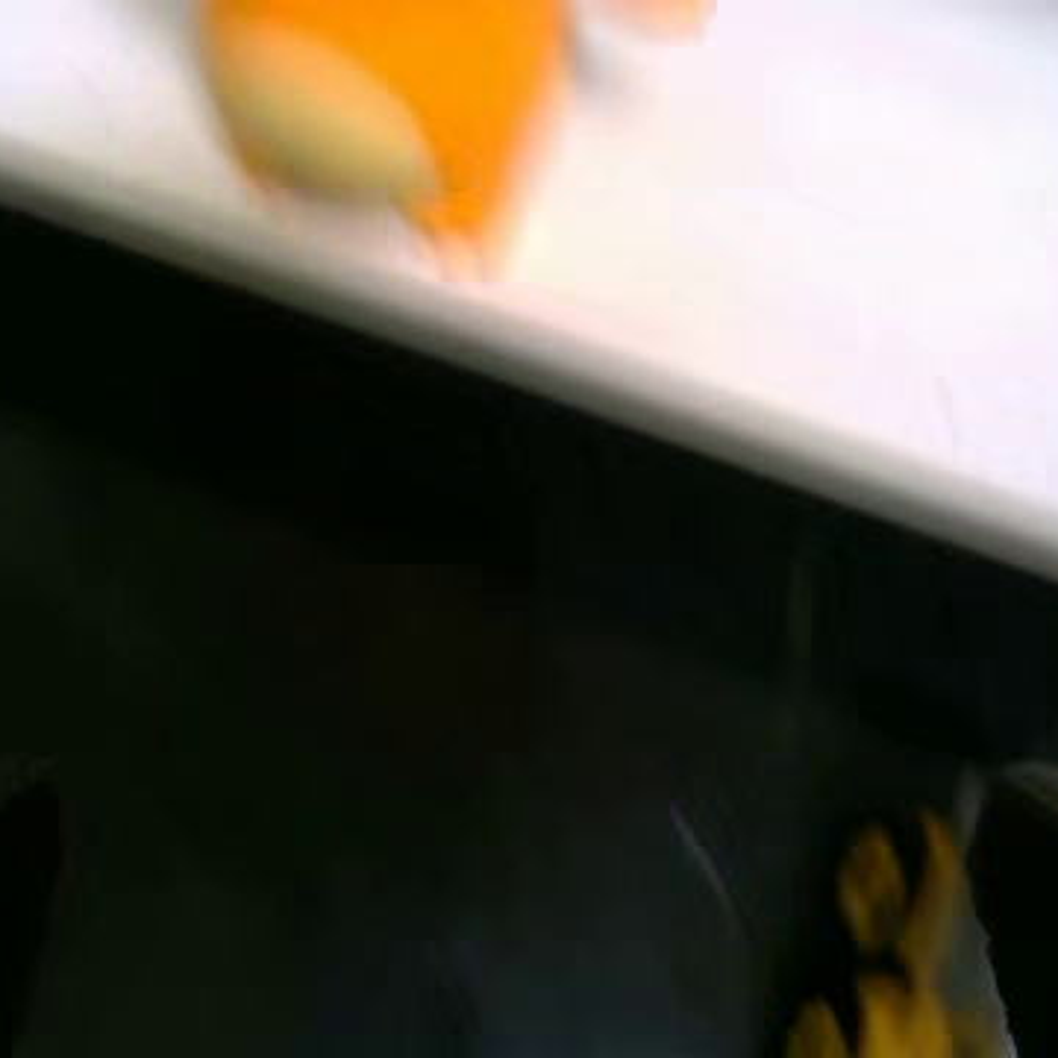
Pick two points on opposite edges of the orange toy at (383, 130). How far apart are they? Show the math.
Real span: about 6.0 cm
Endpoints: (227, 130), (536, 130)
Span in the image = 536 - 227 = 309 px
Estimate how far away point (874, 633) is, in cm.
27.7
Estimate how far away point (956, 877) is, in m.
0.251
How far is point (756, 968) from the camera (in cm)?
23.8
